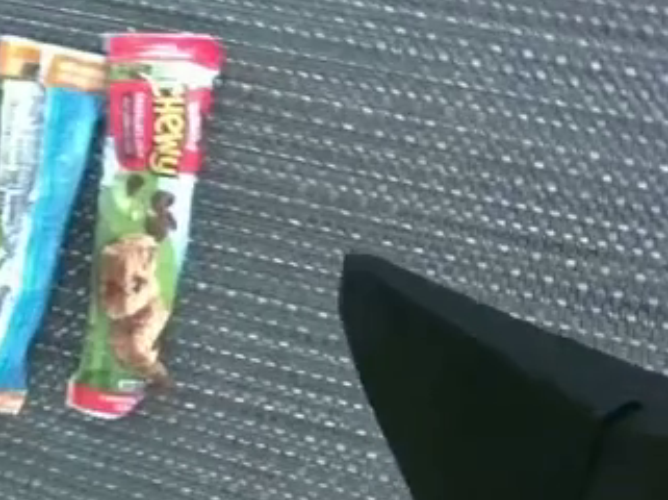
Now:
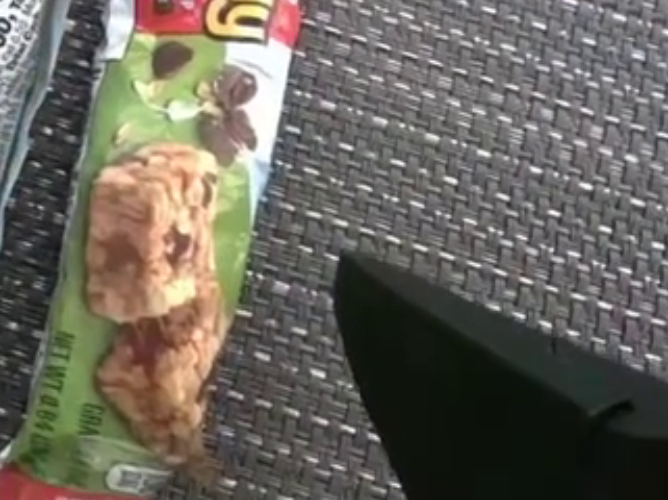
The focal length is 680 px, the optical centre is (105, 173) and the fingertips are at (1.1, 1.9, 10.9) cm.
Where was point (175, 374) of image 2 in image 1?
[140, 339]
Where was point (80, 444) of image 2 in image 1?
[103, 372]
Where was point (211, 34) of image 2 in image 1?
[151, 171]
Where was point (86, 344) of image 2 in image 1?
[101, 329]
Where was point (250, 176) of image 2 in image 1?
[175, 242]
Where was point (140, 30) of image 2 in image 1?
[119, 169]
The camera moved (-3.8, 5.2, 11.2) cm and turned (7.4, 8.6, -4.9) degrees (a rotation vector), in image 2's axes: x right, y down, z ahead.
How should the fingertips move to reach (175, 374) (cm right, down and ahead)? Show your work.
Same point in image 1: (140, 339)
Lens distortion: small
Without the rotation = (140, 339) rotated by (-7.4, -8.6, 4.9) degrees = (18, 435)
Disparity in x = 18 - 175 = -157 px
Pixels from centre = 18 - 105 = -87 px
Depth = (focal length * move right - pixels from centre * move ahead) / disparity = (680 * (-3.8) - (-87) * 11.2) / (-157) = (-2584 - (-974.4)) / (-157) = -1609.6 / (-157) = 10.3 cm
Right of the camera = (x - centre x) * depth / focal length = (175 - 105) * 10.3 / 680 = 1.1 cm
Down from the camera = (y - centre y) * depth / focal length = (374 - 173) * 10.3 / 680 = 3.0 cm
From the fingertips = (right, down, depth) - fingertips = (1.1, 3.0, 10.3) - (1.1, 1.9, 10.9) = (0.0, 1.1, -0.6) cm
Between the fingers? yes
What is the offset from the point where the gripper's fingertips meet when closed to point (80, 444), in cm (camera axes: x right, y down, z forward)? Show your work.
Same point in image 1: (103, 372)
Lens distortion: small
Without the rotation = (103, 372) rotated by (-7.4, -8.6, 4.9) degrees = (-25, 470)
Disparity in x = -25 - 80 = -105 px
Pixels from centre = -25 - 105 = -130 px
Depth = (focal length * move right - pixels from centre * move ahead) / disparity = (680 * (-3.8) - (-130) * 11.2) / (-105) = (-2584 - (-1456)) / (-105) = -1128 / (-105) = 10.7 cm
Right of the camera = (x - centre x) * depth / focal length = (80 - 105) * 10.7 / 680 = -0.4 cm
Down from the camera = (y - centre y) * depth / focal length = (444 - 173) * 10.7 / 680 = 4.3 cm
From the fingertips = (right, down, depth) - fingertips = (-0.4, 4.3, 10.7) - (1.1, 1.9, 10.9) = (-1.5, 2.4, -0.2) cm
Between the fingers? no
